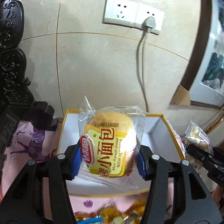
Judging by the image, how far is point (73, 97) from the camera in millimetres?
369

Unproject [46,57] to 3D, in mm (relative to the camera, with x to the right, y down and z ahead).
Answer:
(-203, -168, 251)

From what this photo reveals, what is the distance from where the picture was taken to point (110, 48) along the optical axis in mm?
268

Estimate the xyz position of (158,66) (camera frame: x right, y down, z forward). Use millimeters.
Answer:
(164, -156, 321)

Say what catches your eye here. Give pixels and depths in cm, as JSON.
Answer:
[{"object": "open yellow box", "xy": [174, 136], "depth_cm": 27.9}, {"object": "tiled wall", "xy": [99, 69], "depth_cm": 31.0}, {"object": "bread packet", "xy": [108, 148], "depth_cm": 8.8}]

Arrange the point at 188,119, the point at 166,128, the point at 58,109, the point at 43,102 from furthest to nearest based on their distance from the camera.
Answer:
1. the point at 188,119
2. the point at 58,109
3. the point at 166,128
4. the point at 43,102

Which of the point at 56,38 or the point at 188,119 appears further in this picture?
the point at 188,119

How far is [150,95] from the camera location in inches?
15.85

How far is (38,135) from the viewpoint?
32.3 centimetres

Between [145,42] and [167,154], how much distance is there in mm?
361

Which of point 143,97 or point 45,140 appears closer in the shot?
point 45,140

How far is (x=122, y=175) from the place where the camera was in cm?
9.0

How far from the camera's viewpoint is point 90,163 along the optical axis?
90mm

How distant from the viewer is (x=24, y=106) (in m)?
0.263

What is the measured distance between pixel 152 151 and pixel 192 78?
0.328 m

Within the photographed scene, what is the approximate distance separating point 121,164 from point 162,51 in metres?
0.352

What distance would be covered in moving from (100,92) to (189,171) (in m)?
0.350

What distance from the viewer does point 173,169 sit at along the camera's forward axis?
6.7 centimetres
